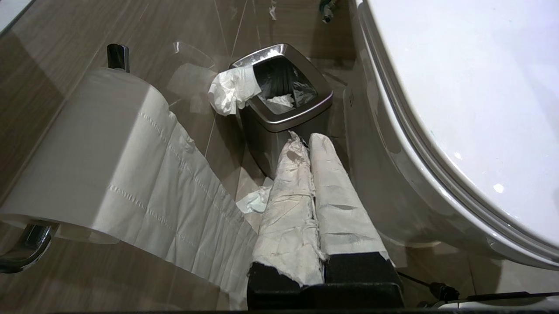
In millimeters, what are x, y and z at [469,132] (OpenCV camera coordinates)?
(235, -37, 348)

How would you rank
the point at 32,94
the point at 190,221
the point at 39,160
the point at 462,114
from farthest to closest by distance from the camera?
the point at 462,114
the point at 190,221
the point at 32,94
the point at 39,160

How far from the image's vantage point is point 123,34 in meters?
0.289

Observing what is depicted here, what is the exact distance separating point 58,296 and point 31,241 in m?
0.122

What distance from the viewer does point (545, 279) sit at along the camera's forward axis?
0.651 meters

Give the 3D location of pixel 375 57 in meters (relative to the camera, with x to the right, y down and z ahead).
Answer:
(0.154, -0.168, 0.453)

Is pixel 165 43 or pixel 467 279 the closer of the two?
pixel 165 43

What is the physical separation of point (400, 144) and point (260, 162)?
41.9cm

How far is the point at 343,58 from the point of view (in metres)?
1.074

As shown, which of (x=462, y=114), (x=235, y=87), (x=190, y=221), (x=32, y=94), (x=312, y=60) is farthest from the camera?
(x=312, y=60)

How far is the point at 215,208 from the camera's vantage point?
12.14 inches

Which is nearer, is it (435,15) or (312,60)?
(435,15)

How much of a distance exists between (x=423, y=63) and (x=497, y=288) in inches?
22.66

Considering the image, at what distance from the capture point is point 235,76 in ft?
1.970

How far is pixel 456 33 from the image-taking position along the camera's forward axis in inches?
16.98

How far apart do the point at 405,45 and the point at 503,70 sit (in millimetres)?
137

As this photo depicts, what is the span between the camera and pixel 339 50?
41.15 inches

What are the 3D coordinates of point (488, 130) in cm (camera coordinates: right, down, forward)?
(25.9, -4.0, 34.9)

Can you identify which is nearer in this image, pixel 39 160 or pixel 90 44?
pixel 39 160

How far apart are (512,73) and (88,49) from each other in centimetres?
50.9

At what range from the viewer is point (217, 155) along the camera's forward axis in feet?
2.062

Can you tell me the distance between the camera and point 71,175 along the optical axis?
15.2 centimetres

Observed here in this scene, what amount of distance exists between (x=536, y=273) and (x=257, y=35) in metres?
1.049
